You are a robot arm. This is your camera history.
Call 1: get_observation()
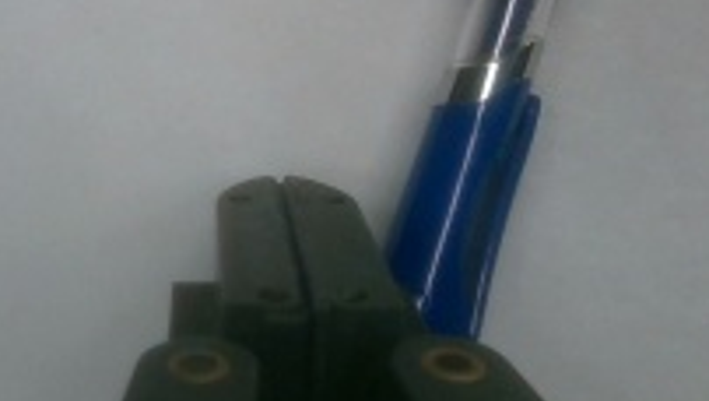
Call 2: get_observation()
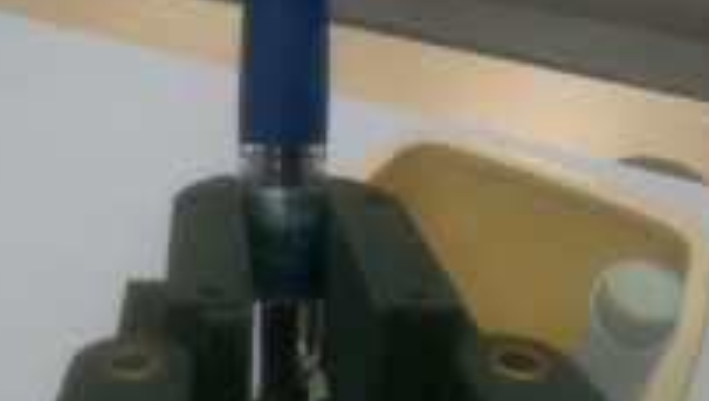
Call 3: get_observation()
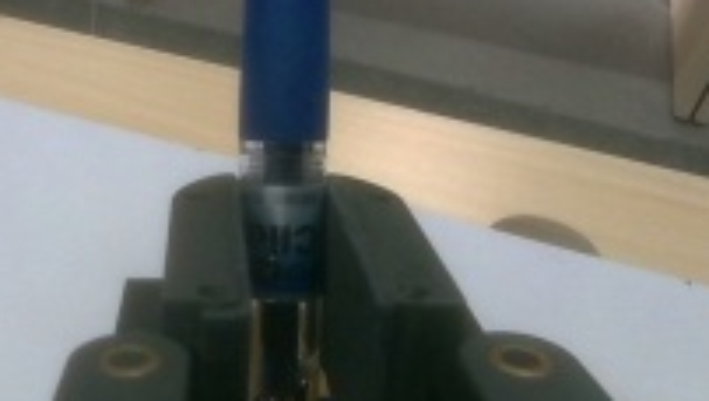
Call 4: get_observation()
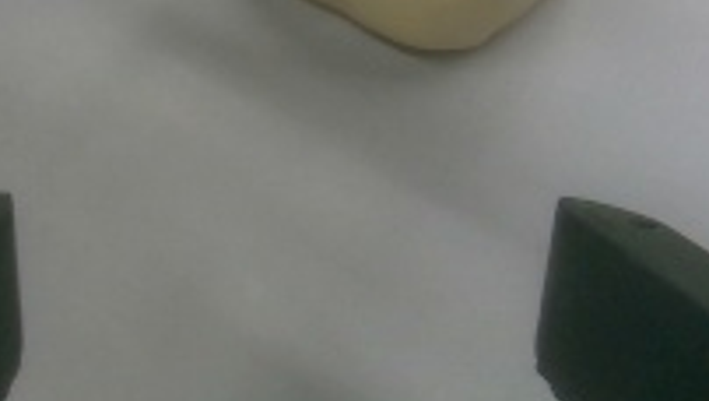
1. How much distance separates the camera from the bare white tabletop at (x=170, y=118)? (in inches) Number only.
6.9
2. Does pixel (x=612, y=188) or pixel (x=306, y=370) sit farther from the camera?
pixel (x=612, y=188)
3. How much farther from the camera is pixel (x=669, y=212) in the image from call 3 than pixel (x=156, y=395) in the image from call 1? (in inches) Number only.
12.5
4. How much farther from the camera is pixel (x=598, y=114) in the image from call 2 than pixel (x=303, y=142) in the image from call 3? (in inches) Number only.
14.3
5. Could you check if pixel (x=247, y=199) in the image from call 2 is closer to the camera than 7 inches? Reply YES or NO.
YES.
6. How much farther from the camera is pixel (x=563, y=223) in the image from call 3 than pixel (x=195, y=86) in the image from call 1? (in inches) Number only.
9.8
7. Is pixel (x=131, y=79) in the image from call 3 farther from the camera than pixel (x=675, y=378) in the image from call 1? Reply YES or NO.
YES.
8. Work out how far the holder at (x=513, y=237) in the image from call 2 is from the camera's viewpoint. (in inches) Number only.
8.5
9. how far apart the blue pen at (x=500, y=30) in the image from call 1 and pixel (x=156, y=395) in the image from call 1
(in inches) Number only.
3.0
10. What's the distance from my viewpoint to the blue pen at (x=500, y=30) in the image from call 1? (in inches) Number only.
4.5
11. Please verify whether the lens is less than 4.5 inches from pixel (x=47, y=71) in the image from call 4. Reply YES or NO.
NO.
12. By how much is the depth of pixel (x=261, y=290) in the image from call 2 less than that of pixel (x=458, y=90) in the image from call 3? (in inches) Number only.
60.9
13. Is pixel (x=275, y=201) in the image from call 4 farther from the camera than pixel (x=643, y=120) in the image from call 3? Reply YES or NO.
NO.
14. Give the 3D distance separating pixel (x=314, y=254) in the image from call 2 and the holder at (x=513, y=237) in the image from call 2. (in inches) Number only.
5.5
